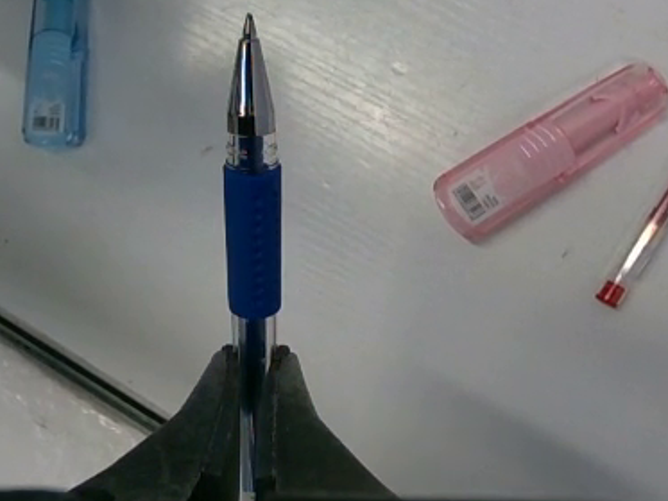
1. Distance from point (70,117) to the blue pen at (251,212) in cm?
19.8 cm.
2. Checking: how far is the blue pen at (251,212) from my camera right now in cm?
12.5 cm.
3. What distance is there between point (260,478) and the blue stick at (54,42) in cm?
26.1 cm.
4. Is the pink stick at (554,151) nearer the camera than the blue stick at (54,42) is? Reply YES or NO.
YES.
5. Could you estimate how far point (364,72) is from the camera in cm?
27.5 cm.
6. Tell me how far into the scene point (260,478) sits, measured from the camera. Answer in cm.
8.2 cm.
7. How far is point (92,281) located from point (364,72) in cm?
14.6 cm.
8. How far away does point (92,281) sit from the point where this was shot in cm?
30.2 cm.
